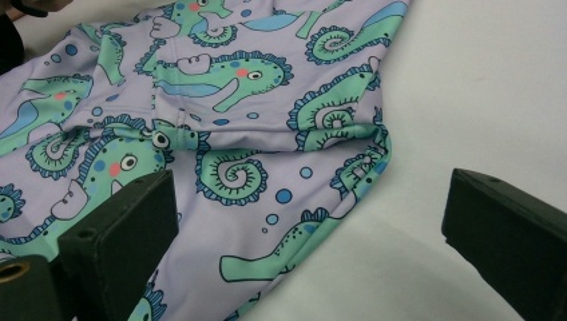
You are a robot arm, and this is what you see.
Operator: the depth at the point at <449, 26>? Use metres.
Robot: Approx. 0.191 m.
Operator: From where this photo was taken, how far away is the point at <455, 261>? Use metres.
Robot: Approx. 0.112 m.
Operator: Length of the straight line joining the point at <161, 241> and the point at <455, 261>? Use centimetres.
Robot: Approx. 10.7 cm.
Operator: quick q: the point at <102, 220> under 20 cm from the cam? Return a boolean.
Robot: True
